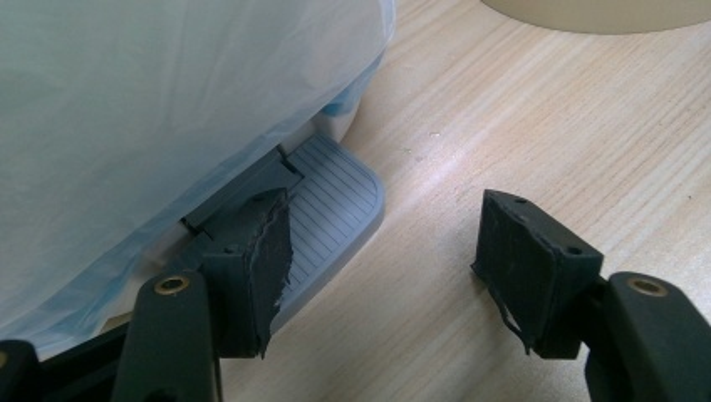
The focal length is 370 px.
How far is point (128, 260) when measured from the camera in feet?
0.27

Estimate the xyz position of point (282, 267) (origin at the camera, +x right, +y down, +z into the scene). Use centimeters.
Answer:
(-1.9, 1.7, 9.3)

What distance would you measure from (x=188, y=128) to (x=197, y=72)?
12 millimetres

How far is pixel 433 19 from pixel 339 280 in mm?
134

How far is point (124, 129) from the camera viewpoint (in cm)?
6.3

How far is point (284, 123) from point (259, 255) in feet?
0.11

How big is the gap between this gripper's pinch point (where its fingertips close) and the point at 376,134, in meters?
0.04

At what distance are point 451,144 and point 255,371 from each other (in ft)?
0.32

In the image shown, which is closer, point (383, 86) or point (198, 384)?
point (198, 384)

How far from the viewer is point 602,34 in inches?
5.81

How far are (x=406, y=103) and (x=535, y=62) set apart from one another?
0.179ft

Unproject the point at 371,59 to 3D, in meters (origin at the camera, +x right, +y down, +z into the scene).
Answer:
(0.004, -0.038, 0.097)

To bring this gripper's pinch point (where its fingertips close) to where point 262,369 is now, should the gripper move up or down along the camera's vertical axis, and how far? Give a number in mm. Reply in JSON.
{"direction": "down", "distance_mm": 41}

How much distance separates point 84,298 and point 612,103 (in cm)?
17.2

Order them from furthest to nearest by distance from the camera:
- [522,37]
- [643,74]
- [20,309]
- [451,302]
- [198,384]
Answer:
1. [522,37]
2. [643,74]
3. [451,302]
4. [20,309]
5. [198,384]

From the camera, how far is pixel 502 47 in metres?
0.15

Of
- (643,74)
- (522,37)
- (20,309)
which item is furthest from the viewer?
(522,37)

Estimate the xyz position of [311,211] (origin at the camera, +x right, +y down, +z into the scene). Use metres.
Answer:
(-0.014, 0.003, 0.118)

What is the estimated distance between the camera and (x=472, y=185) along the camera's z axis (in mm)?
123

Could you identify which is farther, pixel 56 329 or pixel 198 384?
pixel 56 329

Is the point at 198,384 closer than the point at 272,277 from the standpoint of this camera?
Yes

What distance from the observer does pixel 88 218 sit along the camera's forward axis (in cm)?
7.1

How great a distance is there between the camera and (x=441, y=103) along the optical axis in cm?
14.4

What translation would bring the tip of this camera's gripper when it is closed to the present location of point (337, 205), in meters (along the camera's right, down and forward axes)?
(-0.015, -0.006, 0.004)

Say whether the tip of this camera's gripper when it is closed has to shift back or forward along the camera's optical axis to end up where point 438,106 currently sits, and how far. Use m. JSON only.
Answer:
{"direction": "forward", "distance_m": 0.030}

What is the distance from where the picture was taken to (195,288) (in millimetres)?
67

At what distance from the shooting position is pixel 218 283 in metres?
0.07
